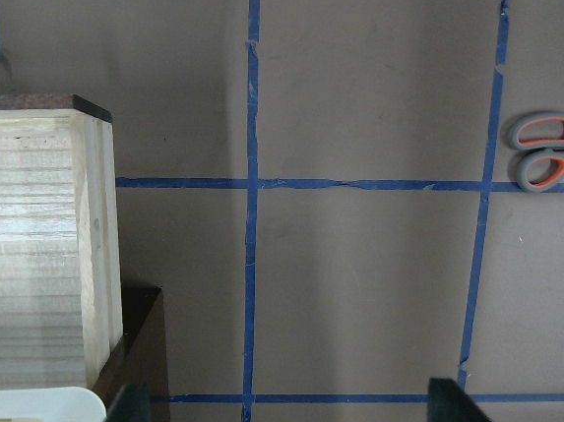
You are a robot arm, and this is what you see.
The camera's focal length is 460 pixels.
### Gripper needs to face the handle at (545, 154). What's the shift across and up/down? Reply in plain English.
You point straight at the handle at (545, 154) after moving 283 mm to the right and 102 mm up.

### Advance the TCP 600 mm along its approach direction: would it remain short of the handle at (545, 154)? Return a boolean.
false

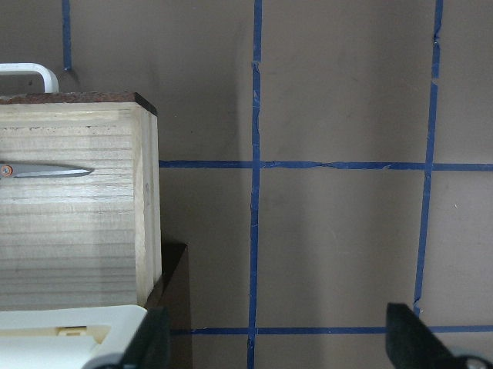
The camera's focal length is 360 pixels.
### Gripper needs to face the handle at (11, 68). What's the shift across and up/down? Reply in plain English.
You point straight at the handle at (11, 68) after moving 232 mm to the left and 150 mm up.

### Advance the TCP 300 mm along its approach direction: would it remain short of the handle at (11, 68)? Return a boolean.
false

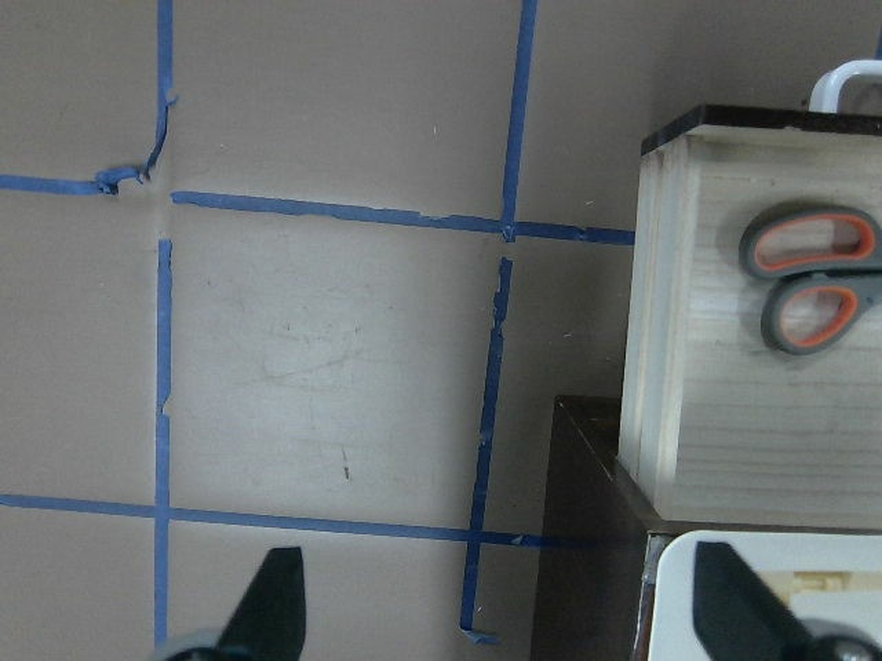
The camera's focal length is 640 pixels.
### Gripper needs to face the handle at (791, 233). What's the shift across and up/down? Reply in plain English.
You point straight at the handle at (791, 233) after moving 174 mm to the right and 91 mm up.

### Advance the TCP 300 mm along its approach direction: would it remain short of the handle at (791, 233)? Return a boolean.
false

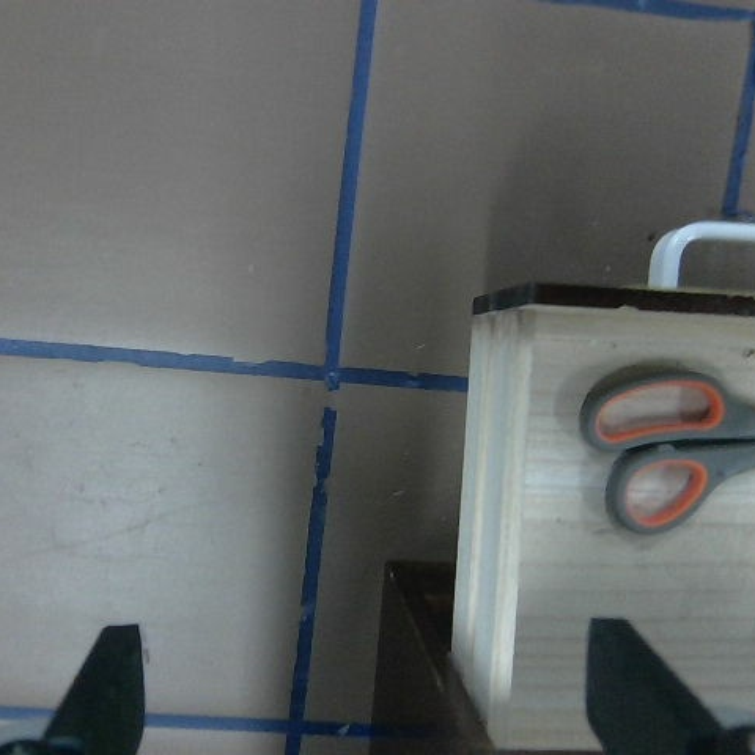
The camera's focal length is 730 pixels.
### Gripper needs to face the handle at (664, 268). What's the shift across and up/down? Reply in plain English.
You point straight at the handle at (664, 268) after moving 187 mm to the right and 93 mm up.

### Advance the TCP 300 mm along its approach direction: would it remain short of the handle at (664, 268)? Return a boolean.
false

